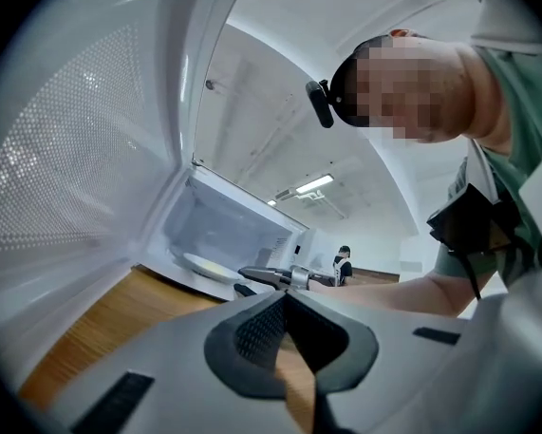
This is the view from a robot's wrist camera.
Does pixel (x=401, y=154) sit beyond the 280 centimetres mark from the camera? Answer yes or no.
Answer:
no
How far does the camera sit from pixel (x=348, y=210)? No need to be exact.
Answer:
That's 378 centimetres.
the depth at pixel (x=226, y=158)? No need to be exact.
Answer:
The depth is 474 centimetres.
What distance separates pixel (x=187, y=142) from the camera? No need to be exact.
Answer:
Estimated at 19 centimetres.
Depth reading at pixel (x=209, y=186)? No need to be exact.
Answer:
I'd say 30 centimetres.
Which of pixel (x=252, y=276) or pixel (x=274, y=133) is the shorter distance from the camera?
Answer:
It's pixel (x=252, y=276).
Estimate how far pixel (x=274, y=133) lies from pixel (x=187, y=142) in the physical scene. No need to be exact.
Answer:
Around 319 centimetres.
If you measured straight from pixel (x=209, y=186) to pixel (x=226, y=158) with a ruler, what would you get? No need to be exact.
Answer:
507 centimetres or so.
